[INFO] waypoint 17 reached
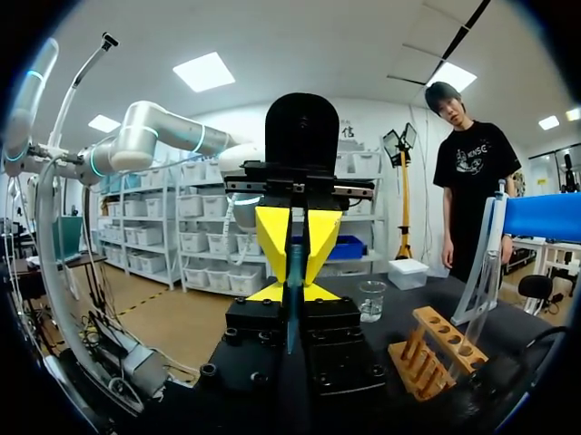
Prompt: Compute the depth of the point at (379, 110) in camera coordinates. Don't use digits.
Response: seven feet

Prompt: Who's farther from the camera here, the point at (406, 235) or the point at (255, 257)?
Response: the point at (255, 257)

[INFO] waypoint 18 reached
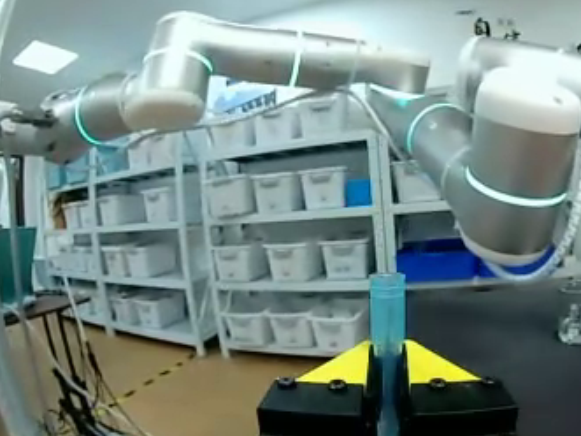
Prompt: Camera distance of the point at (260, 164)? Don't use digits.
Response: nine feet

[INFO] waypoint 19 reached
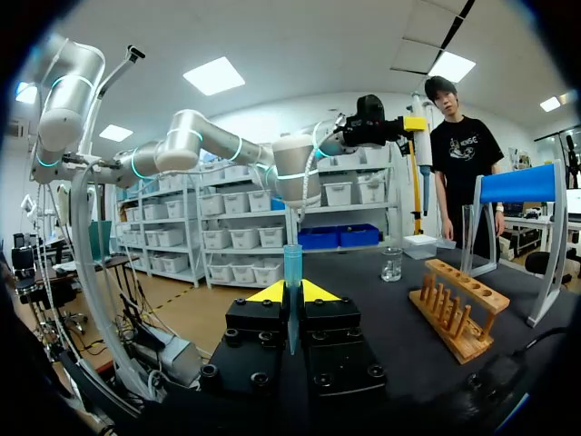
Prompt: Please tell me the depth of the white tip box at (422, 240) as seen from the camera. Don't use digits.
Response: two feet

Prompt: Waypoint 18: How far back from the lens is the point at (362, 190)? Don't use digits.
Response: seven feet

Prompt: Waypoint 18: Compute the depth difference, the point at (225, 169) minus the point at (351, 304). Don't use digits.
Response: two feet

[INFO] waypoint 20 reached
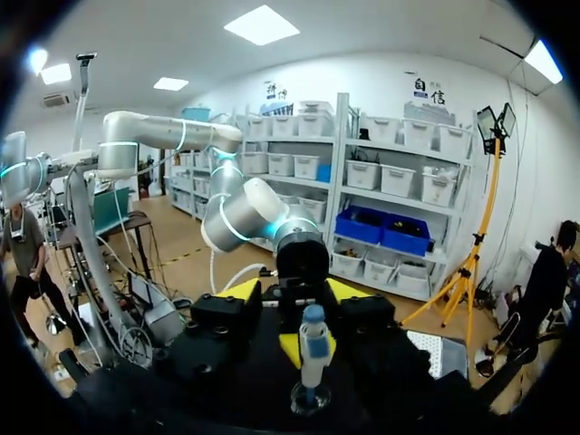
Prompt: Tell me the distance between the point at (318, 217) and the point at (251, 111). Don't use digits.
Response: seven feet

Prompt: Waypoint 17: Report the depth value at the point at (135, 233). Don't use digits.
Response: seven feet

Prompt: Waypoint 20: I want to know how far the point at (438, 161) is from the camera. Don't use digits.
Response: five feet

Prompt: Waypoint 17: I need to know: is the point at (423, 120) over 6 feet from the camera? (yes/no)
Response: yes

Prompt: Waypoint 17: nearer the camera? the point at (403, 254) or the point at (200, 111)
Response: the point at (403, 254)

